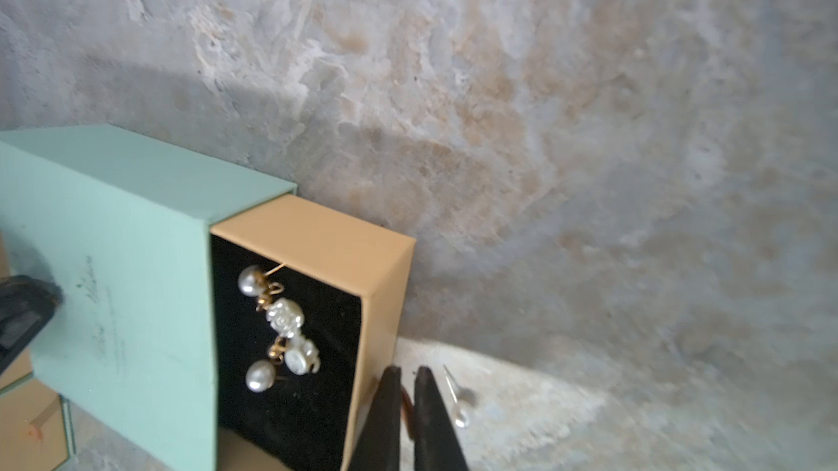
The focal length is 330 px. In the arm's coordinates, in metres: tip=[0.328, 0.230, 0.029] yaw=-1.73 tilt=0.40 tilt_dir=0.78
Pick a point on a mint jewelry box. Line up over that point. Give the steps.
Mint jewelry box: at (135, 221)
Spot straight below the gripper: (429, 348)
Offset right in the image ~ -0.072 m
Offset up in the image ~ 0.044 m
Image right, in the arm's axes = (cos(yaw), sin(yaw)) = (cos(-1.73), sin(-1.73)) = (-0.159, -0.987)
Image up, in the arm's axes = (-sin(yaw), cos(yaw)) = (0.987, -0.159)
Move = offset right * image right + offset up * image up = -0.072 * (-0.159, -0.987) + 0.044 * (0.987, -0.159) = (0.055, 0.064) m
New position = tip + move = (0.328, 0.230) + (0.055, 0.064) = (0.383, 0.294) m
Length of the move = sqrt(0.055**2 + 0.064**2) = 0.084 m
Lined up already (within 0.02 m)? 0.084 >= 0.02, so no
